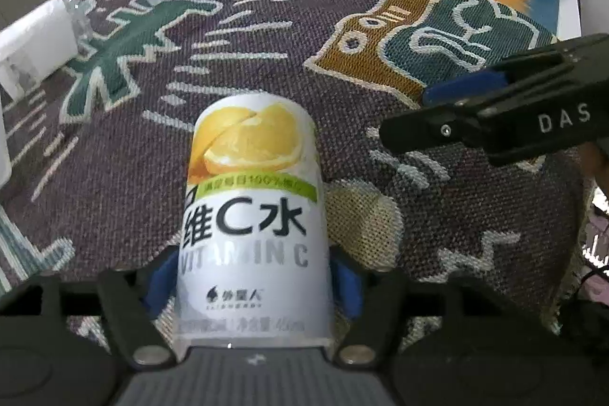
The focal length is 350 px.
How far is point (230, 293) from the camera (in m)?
0.10
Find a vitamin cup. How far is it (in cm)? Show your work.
Pixel: (255, 203)
Endpoints: (181, 223), (326, 218)
Span in pixels = √((326 - 181)² + (223 - 218)²) = 145 px
True span ≈ 5.4 cm
Distance from the camera = focal length · true span / span in pixels = 350 · 5.4 / 145 = 13.0 cm
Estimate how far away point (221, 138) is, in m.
0.14
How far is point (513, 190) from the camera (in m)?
0.17
